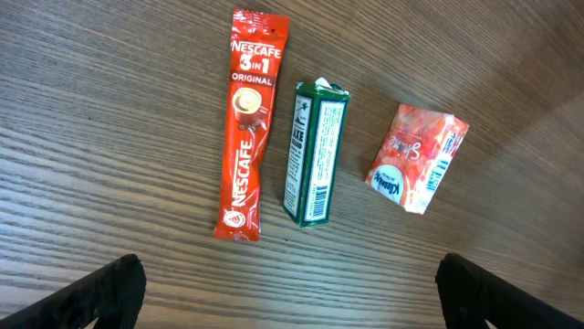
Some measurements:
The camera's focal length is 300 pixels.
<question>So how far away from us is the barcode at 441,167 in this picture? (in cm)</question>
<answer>about 21.3 centimetres</answer>
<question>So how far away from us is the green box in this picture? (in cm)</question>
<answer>about 18.2 centimetres</answer>
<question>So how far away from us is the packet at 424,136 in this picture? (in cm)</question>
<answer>about 21.4 centimetres</answer>
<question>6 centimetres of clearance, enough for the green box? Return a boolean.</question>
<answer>true</answer>
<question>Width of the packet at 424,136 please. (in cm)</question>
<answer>about 5.3 centimetres</answer>
